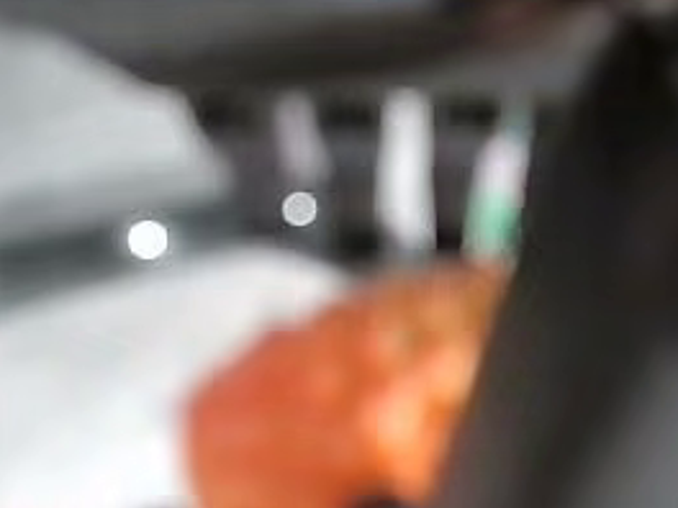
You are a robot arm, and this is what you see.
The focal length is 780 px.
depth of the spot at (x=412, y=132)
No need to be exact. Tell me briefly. 5 inches or so.
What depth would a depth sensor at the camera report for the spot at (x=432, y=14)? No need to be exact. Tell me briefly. I'd estimate 3 inches.
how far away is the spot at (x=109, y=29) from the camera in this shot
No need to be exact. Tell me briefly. The spot at (x=109, y=29) sits about 3 inches away.
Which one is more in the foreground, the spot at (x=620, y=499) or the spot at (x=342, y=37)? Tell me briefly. The spot at (x=620, y=499), I think.
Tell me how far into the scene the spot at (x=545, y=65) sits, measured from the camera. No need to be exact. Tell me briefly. It's roughly 3 inches from the lens.
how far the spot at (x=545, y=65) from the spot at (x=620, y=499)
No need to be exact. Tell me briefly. My estimate is 2 inches.
